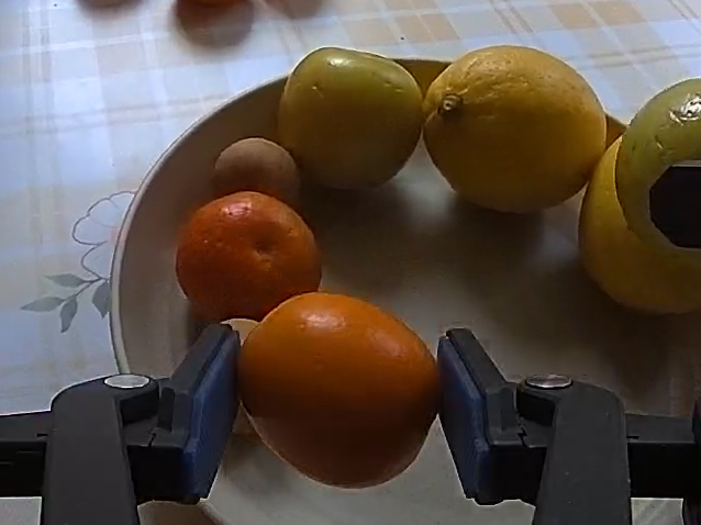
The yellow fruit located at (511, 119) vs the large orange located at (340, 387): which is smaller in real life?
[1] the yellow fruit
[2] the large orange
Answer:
[2] the large orange
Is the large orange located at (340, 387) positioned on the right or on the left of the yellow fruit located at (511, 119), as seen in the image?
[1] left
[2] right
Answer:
[1] left
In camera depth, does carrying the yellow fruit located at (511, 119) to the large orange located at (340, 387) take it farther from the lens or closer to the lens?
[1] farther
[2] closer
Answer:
[2] closer
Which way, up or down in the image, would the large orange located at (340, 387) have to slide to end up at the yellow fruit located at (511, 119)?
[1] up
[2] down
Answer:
[1] up
